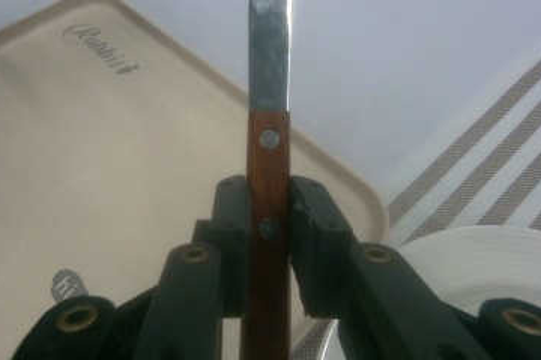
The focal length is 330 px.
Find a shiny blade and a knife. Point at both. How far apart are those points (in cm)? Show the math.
Shiny blade: at (268, 33), depth ≈ 9.1 cm
Knife: at (266, 320), depth ≈ 8.5 cm
Gap in the image plane ≈ 7.7 cm
Depth gap = 9.1 − 8.5 = 0.6 cm
Distance = √(gap in the image plane² + depth gap²) = √(7.7² + 0.6²) = 7.7 cm
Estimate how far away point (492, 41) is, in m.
0.295
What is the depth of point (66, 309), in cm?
5.7
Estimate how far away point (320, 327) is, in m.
0.182
